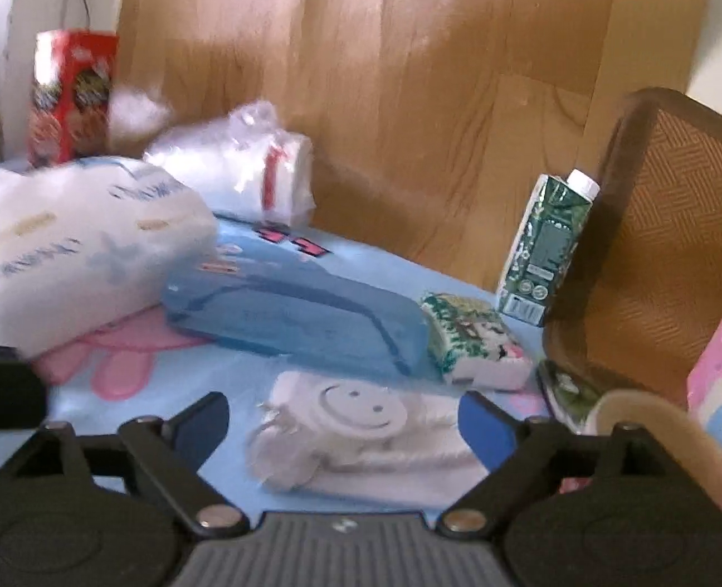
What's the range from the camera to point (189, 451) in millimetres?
92mm
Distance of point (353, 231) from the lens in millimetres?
428mm
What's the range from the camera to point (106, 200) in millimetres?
179mm
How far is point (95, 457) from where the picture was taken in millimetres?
70mm
